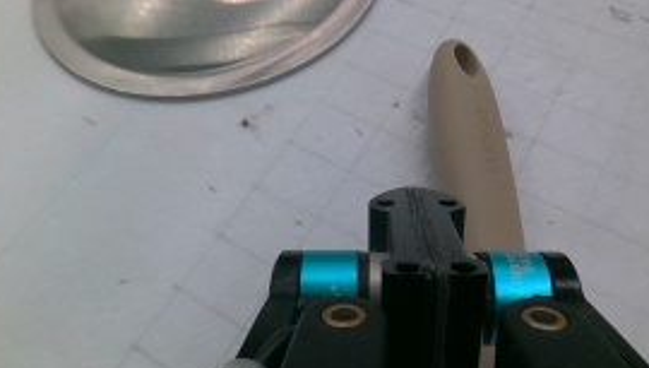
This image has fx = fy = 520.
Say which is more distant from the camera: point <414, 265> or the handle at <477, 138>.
It would be the handle at <477, 138>.

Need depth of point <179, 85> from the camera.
Point <179, 85> sits about 19.3 cm away.

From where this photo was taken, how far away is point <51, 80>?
It's 20.5 cm away.

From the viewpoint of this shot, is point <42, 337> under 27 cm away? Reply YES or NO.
YES.

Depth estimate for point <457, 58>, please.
About 17.4 cm.

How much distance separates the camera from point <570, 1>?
Close to 20.0 cm.

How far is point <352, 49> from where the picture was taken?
Depth: 19.8 cm.

